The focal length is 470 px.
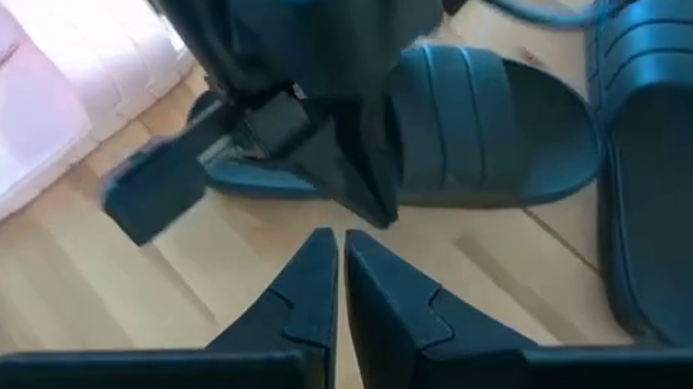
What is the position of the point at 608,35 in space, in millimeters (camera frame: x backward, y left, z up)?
(-286, -155, 95)

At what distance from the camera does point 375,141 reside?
213 mm

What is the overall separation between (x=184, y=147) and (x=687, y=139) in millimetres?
278

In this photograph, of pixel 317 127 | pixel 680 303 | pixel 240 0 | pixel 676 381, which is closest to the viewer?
pixel 676 381

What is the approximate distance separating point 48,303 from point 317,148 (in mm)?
218

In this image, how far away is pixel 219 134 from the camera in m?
0.166

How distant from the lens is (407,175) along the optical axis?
252mm

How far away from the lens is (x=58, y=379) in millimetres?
33

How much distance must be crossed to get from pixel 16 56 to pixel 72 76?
82mm

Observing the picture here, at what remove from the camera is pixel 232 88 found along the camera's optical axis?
0.172 metres

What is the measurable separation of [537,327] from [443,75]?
0.150 meters

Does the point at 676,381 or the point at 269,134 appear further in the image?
the point at 269,134

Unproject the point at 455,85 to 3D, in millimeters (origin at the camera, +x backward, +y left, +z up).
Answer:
(-261, -59, 60)

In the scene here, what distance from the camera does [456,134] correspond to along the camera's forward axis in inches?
10.05

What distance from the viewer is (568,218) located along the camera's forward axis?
28.8 cm

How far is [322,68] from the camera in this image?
141 mm

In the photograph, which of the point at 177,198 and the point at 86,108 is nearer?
the point at 177,198
